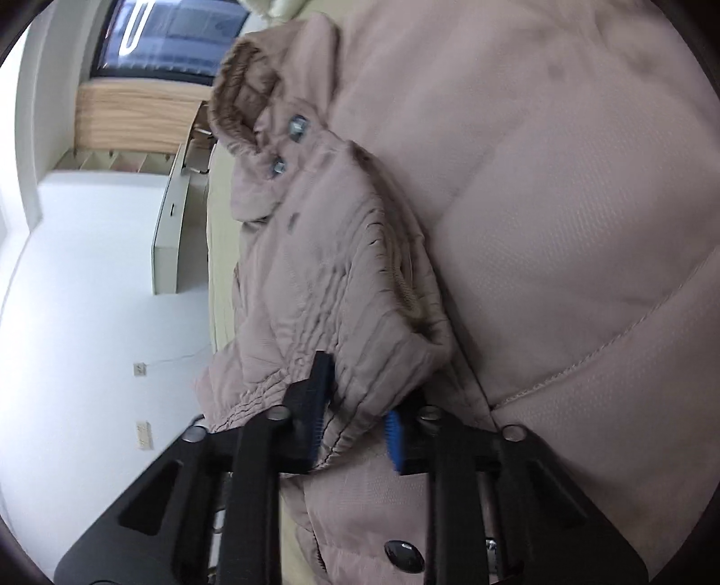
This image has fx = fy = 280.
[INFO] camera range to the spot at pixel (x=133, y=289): 161.5 centimeters
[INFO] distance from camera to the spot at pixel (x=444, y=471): 5.5 centimeters
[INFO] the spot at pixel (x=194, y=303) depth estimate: 192.4 centimeters
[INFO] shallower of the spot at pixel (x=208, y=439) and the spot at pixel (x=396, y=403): the spot at pixel (x=208, y=439)
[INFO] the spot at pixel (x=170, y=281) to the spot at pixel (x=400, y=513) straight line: 221.4 centimeters
